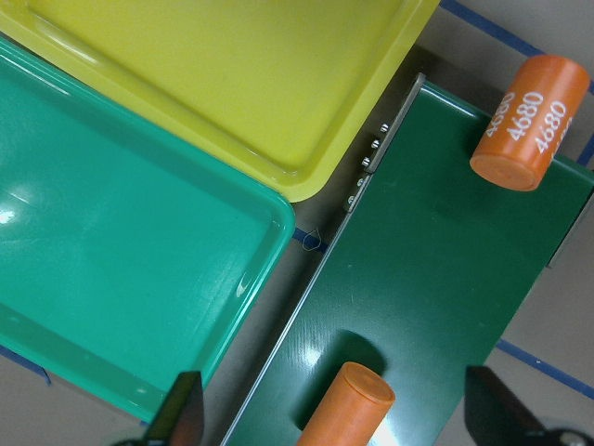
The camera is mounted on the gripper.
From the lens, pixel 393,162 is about 12.6 inches away.
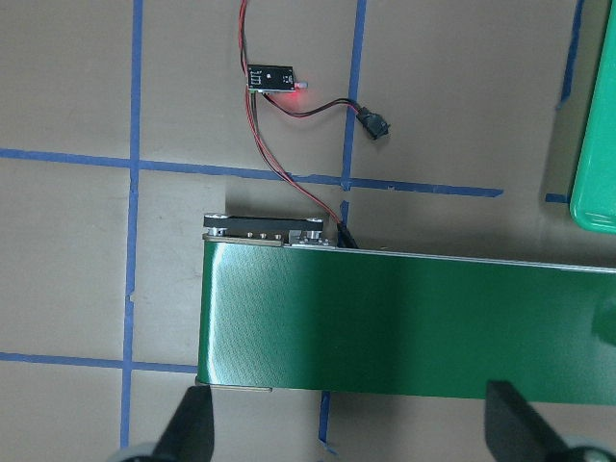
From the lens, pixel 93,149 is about 19.6 inches away.
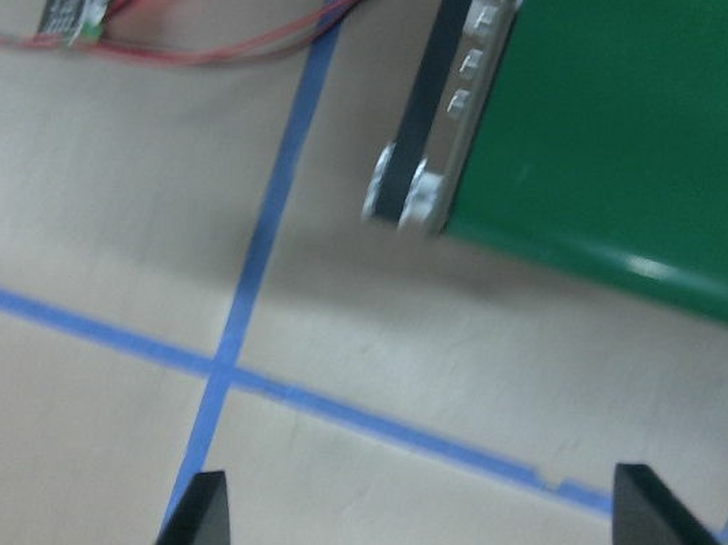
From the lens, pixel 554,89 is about 7.7 inches away.
